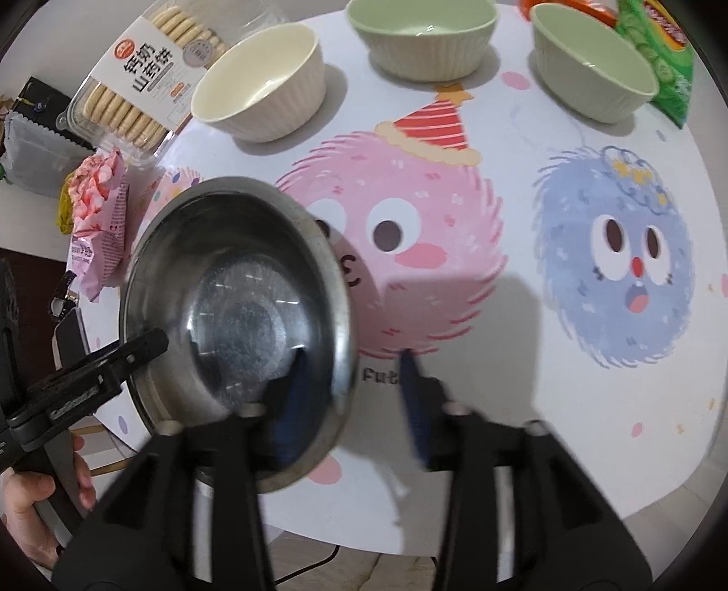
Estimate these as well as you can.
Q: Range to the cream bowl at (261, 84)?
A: I'd estimate 0.209 m.
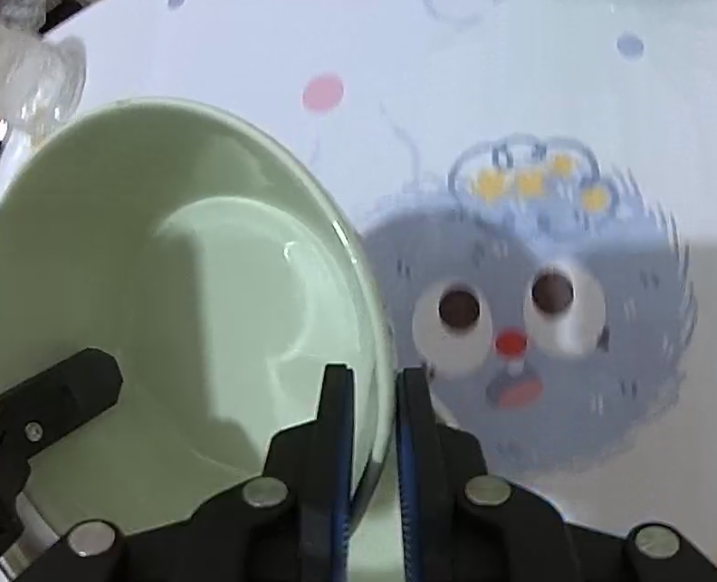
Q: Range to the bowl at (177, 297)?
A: I'd estimate 0.165 m.
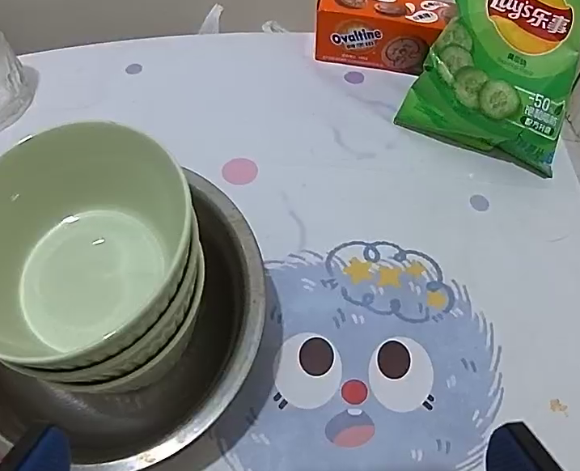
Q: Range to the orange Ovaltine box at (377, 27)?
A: I'd estimate 0.372 m.
